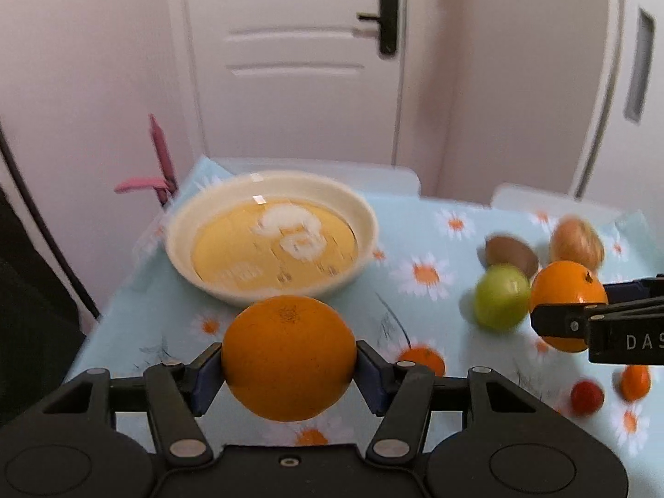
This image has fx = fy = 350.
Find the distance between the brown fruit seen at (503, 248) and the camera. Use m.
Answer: around 0.297m
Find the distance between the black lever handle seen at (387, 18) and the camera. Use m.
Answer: around 0.869m
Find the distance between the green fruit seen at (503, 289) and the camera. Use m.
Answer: around 0.235m
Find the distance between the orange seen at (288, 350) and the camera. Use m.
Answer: around 0.125m
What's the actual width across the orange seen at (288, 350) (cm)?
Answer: around 5.3cm
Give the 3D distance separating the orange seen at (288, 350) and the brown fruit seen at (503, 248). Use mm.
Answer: around 278mm
